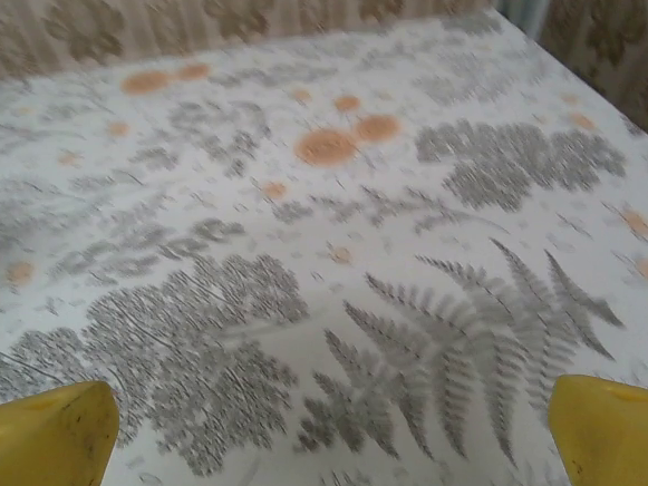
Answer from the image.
Of the spot at <638, 398> and the spot at <463, 304>, the shallower in depth is the spot at <638, 398>.
The scene depth at the spot at <52, 411> is 3.1 in.
Depth-wise, of the spot at <38, 118> and the spot at <457, 262>, the nearer is the spot at <457, 262>.
The depth of the spot at <466, 182> is 10.5 in.
As the crow flies, the spot at <502, 194> to the spot at <638, 398> is 7.7 in.
The spot at <502, 194> is at a depth of 10.1 in.
